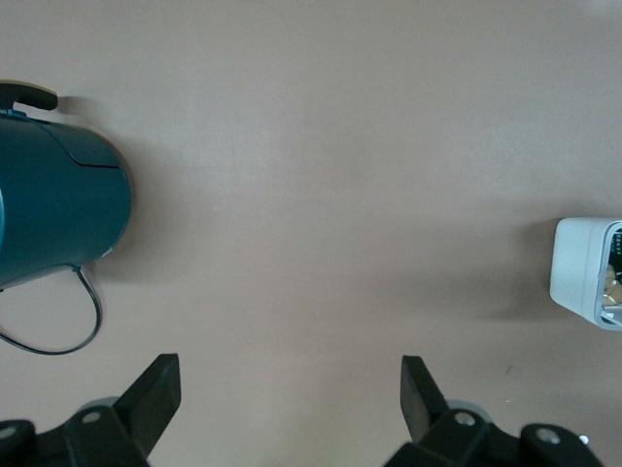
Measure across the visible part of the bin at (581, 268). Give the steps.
Real span ≈ 14.6 cm
Opposite edges: (585, 217), (585, 318)
Span in pixels = 318 − 217 = 101 px
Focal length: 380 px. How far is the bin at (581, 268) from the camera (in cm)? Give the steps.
Distance from the camera = focal length × real span ÷ span in pixels = 380 × 14.6 ÷ 101 = 54.9 cm
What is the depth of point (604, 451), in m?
0.662
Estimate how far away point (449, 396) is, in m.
0.657
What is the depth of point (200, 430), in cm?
68.4
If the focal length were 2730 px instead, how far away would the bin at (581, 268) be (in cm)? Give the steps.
Distance from the camera = focal length × real span ÷ span in pixels = 2730 × 14.6 ÷ 101 = 394.6 cm
